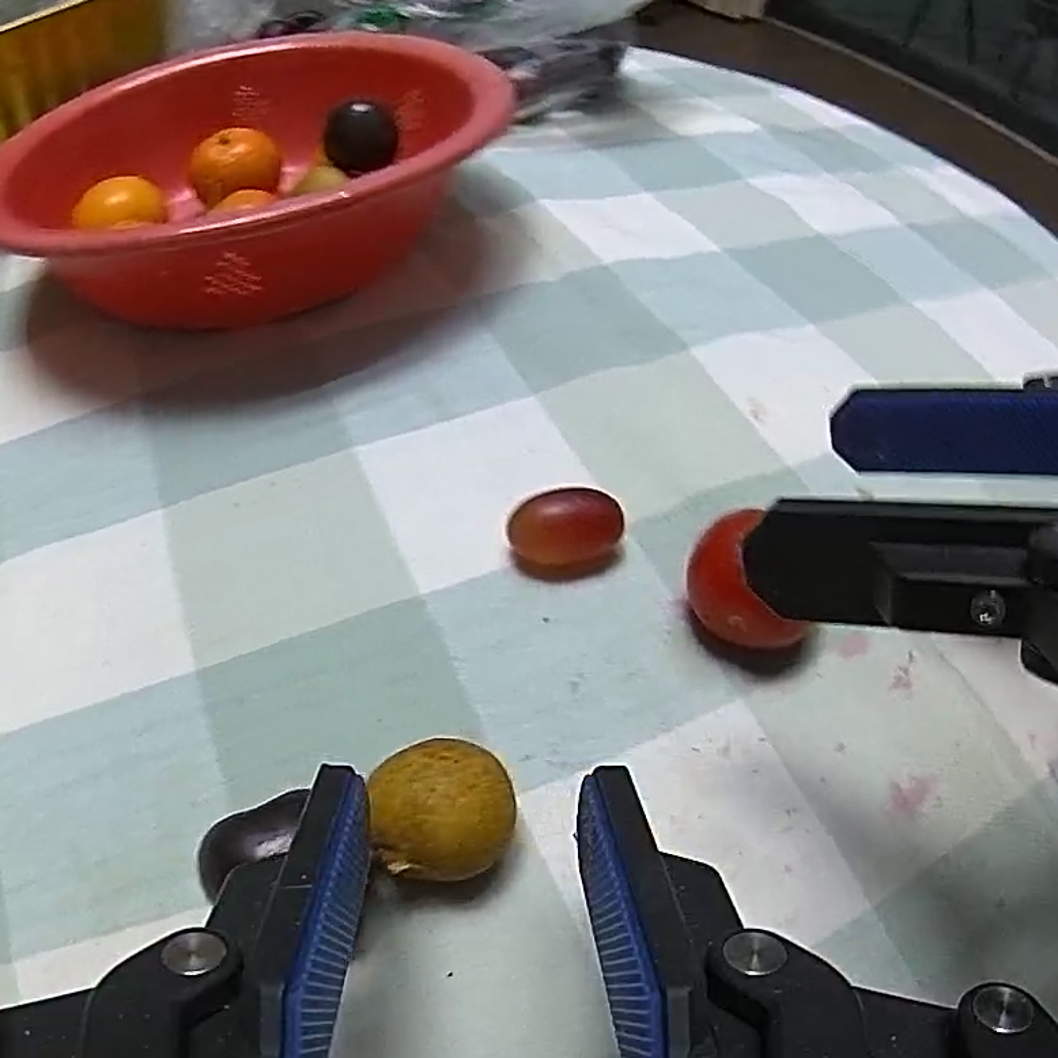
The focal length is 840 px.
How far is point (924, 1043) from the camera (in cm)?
6.6
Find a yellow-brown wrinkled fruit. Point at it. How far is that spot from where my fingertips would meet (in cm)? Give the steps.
Where the fingertips would meet: pixel (468, 800), depth ≈ 13.1 cm
Yellow-brown wrinkled fruit: pixel (441, 808), depth ≈ 13.7 cm
Forward = object depth - fingertip depth = 13.7 - 13.1 = 0.6 cm
Right of the fingertips ≈ -0.5 cm
Down from the fingertips ≈ 0.3 cm
Straight-line distance = √(forward² + right² + down²) = √(0.6² + (-0.5)² + 0.3²) = 0.8 cm
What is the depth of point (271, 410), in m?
0.235
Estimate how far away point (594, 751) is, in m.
0.167
